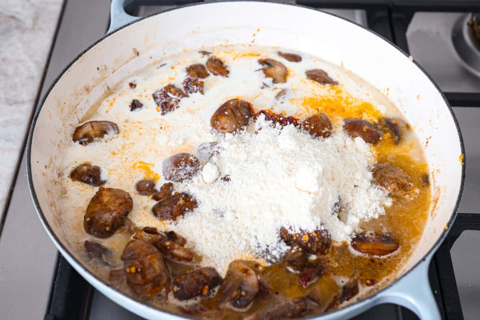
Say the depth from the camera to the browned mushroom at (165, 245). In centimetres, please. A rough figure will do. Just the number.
43

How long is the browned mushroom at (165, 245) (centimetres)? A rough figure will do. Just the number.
4

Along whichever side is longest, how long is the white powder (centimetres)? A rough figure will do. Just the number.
13

